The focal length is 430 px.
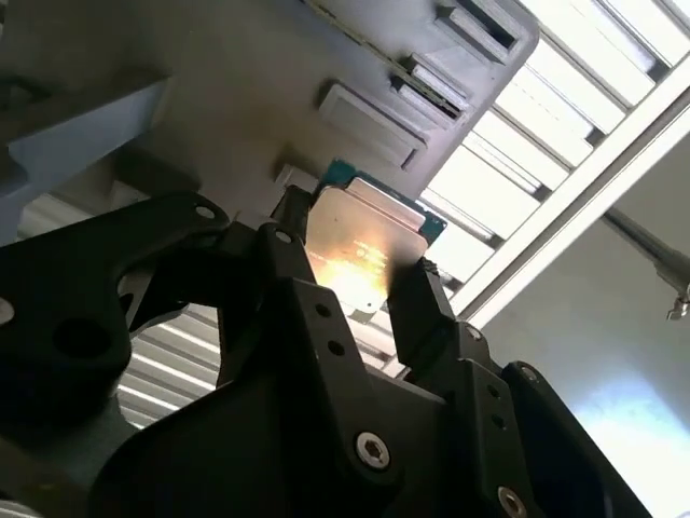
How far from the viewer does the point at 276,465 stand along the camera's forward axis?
0.208ft

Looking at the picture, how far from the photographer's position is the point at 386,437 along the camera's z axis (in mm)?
65

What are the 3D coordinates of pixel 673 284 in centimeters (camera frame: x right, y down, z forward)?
(31.9, 2.5, 40.9)

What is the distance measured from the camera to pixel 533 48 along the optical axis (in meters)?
0.204

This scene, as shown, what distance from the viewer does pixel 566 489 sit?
0.088 metres

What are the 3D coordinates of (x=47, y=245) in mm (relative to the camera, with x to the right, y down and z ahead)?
(-51, -2, 73)

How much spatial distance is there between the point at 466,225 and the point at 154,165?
18.6 centimetres

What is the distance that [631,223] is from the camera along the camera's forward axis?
0.480m

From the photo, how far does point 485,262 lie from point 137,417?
12.03 inches

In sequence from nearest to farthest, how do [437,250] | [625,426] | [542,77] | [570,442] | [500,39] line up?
[570,442] → [500,39] → [542,77] → [437,250] → [625,426]

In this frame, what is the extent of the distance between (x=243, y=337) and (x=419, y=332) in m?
0.057

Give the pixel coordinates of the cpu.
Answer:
(361, 241)

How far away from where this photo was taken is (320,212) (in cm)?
13.6

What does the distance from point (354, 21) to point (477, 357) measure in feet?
0.548

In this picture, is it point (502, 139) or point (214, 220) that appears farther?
point (502, 139)

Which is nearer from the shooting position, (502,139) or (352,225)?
(352,225)

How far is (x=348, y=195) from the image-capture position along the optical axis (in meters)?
0.134

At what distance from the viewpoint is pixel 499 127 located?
0.234m
